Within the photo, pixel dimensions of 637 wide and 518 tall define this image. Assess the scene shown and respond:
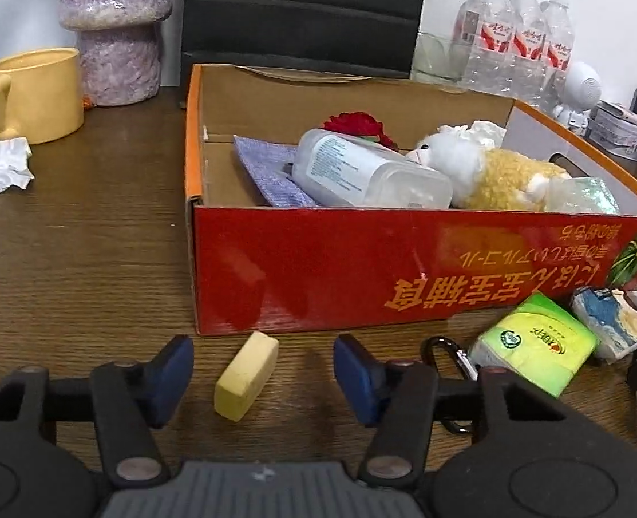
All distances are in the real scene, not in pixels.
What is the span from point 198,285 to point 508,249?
0.475ft

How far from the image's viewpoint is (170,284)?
0.704ft

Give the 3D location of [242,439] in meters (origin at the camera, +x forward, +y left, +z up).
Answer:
(0.153, 0.028, -0.070)

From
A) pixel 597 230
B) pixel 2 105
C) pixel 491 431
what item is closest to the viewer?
pixel 491 431

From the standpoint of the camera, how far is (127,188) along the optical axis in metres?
0.284

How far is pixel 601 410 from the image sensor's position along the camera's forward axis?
18.3 centimetres

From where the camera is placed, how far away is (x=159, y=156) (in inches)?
13.02

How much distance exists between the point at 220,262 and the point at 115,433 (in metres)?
0.099

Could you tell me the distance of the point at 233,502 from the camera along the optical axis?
0.173 ft

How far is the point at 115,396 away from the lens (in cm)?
7.9

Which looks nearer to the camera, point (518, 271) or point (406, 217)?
point (406, 217)

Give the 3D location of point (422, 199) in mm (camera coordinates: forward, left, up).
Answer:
(239, -60, 33)

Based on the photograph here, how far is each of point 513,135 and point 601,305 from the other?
254mm

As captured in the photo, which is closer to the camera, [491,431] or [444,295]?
[491,431]

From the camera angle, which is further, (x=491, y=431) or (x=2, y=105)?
(x=2, y=105)

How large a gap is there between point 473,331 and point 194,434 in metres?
0.151

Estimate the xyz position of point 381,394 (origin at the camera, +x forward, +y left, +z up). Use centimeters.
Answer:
(10.6, -1.7, -3.5)

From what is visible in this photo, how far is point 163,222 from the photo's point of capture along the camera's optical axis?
0.847 feet

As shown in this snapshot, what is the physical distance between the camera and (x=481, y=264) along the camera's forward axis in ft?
0.649

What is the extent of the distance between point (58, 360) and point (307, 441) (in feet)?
0.375

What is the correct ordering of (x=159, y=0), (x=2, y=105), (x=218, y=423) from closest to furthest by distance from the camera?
(x=218, y=423) < (x=2, y=105) < (x=159, y=0)

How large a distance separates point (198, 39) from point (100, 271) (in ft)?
0.972

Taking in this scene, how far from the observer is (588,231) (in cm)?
20.6
